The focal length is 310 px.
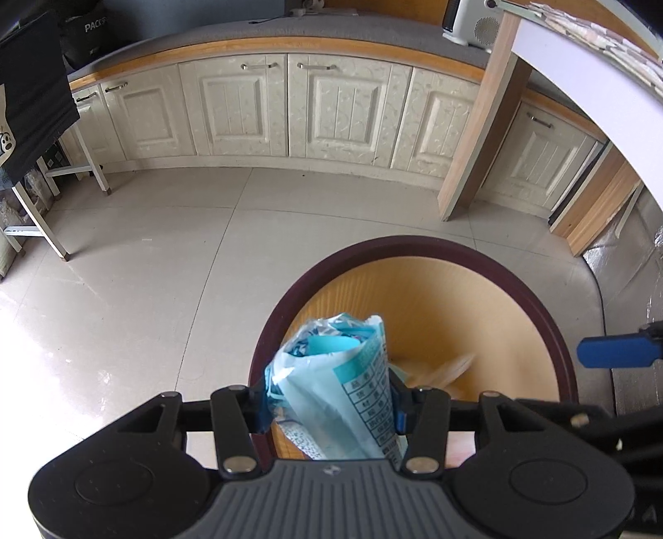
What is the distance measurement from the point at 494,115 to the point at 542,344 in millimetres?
701

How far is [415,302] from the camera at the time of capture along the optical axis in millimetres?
305

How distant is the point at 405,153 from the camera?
0.944 m

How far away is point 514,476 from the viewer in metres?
0.047

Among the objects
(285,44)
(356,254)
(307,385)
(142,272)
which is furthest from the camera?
(142,272)

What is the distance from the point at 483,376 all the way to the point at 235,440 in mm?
312

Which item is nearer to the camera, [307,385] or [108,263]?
[307,385]

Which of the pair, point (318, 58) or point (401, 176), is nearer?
point (318, 58)

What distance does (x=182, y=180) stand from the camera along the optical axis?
101.7cm

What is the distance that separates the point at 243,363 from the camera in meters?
0.709

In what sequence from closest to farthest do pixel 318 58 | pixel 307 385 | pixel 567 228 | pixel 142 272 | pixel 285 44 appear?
1. pixel 307 385
2. pixel 285 44
3. pixel 318 58
4. pixel 142 272
5. pixel 567 228

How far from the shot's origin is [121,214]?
36.45 inches

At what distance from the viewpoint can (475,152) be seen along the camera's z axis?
2.414 feet

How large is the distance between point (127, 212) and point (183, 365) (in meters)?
0.672

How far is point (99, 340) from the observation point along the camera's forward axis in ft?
2.284

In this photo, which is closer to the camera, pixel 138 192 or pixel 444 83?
pixel 444 83

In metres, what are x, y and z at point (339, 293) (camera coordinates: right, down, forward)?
(0.006, -0.007, 0.254)

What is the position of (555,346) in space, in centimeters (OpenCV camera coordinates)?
(19.2, 3.8, 21.2)

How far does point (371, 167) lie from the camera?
39.96 inches

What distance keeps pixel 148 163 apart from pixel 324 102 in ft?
2.522

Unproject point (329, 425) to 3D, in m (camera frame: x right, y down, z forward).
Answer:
(-0.001, 0.044, 0.105)

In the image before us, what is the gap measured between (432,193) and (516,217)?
0.374 metres

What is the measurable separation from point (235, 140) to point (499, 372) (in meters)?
1.055
